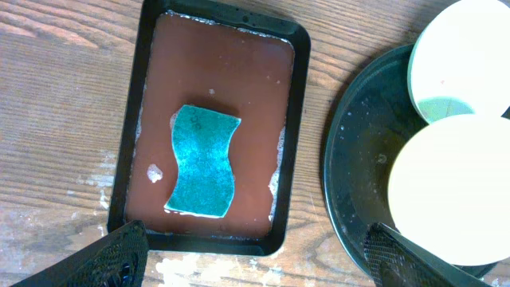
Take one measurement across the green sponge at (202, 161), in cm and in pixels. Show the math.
Physical span ≈ 11.7 cm
Opposite edges: (197, 215), (208, 110)
Apparent span = √((208 - 197)² + (215 - 110)²) = 106 px
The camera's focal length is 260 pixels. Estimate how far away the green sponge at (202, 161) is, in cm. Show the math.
Distance from the camera = focal length · physical span / apparent span = 260 · 11.7 / 106 = 28.7 cm
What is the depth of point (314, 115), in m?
0.34
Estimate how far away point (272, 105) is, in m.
0.33
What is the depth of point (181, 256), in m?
0.31
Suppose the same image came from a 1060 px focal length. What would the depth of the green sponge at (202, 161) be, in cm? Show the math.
Distance from the camera = focal length · physical span / apparent span = 1060 · 11.7 / 106 = 117.0 cm
